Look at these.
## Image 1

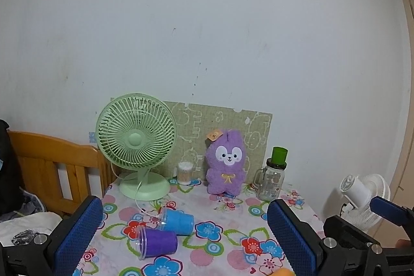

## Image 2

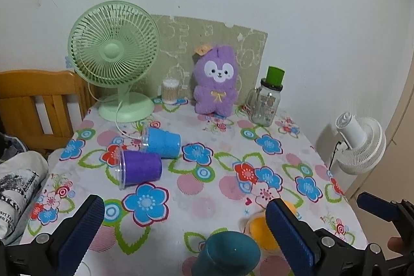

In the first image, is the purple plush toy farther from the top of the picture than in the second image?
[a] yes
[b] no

a

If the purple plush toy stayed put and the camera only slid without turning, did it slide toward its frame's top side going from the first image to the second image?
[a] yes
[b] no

b

